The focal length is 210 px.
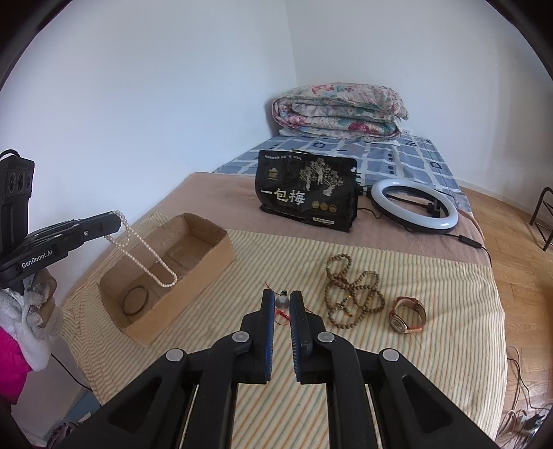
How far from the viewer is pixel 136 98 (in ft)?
1.45

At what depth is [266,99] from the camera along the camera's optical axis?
1050 millimetres

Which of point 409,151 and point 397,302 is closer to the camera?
point 397,302

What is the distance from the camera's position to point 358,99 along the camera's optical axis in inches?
32.49

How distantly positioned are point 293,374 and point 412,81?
1.66m

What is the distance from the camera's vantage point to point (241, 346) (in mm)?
72

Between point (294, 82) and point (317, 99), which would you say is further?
point (294, 82)

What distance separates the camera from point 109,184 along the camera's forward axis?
18.55 inches

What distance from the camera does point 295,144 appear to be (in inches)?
39.34

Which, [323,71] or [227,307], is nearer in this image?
[227,307]

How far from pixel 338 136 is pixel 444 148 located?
89.0cm

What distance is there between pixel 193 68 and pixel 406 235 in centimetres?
90.7

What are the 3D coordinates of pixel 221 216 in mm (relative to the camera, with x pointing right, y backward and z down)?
(-145, -533, -61)

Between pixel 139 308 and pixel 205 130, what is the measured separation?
724mm

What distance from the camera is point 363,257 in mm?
367

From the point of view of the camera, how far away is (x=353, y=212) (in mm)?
421

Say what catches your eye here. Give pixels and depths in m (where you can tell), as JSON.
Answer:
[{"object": "striped cloth", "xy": [397, 276], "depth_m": 0.321}, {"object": "ring light", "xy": [415, 207]}]

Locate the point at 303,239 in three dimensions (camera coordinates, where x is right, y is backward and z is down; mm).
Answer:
(51, -416, 0)
